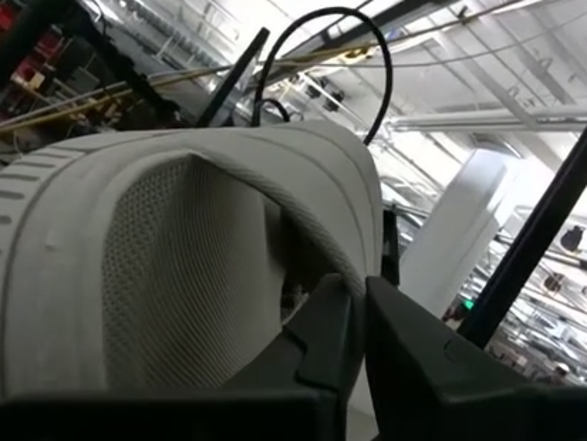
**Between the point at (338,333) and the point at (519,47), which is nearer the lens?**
the point at (338,333)

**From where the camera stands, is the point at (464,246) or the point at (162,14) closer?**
the point at (464,246)

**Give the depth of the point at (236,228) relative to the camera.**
0.13 meters

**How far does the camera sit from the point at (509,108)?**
3.01 meters

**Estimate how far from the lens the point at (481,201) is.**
3.50 meters

